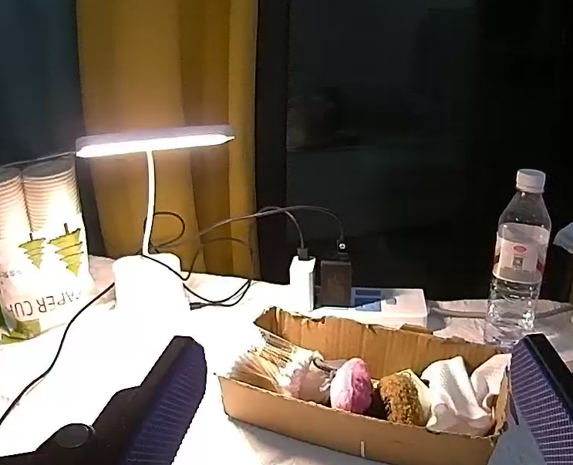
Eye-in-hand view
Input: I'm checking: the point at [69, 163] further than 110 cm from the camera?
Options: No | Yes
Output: No
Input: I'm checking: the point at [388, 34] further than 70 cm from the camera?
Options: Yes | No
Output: Yes
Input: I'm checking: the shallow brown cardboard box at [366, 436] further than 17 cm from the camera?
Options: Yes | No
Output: Yes
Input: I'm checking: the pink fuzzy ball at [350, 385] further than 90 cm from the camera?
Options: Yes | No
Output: No
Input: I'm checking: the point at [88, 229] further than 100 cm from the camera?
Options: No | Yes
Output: No
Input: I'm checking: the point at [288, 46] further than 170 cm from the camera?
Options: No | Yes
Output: No
